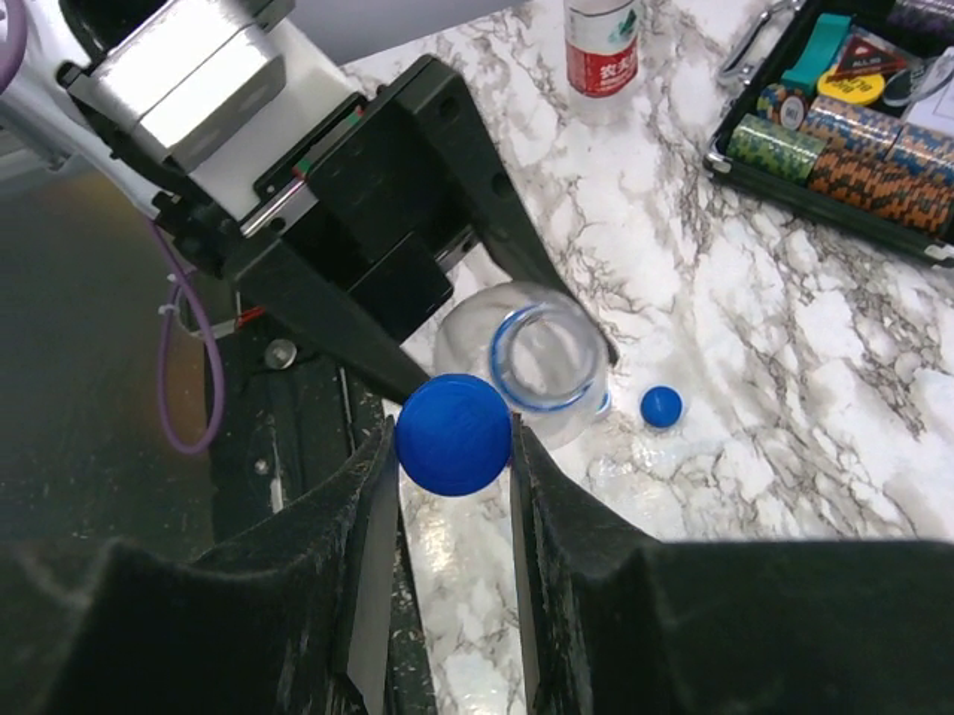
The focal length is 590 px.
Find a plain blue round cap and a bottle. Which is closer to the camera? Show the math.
Plain blue round cap: pixel (452, 435), depth ≈ 14.1 cm
Bottle: pixel (598, 26), depth ≈ 44.7 cm
Comparison: 14.1 < 44.7
Answer: plain blue round cap
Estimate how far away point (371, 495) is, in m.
0.098
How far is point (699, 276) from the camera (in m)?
0.483
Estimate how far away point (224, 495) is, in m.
0.490
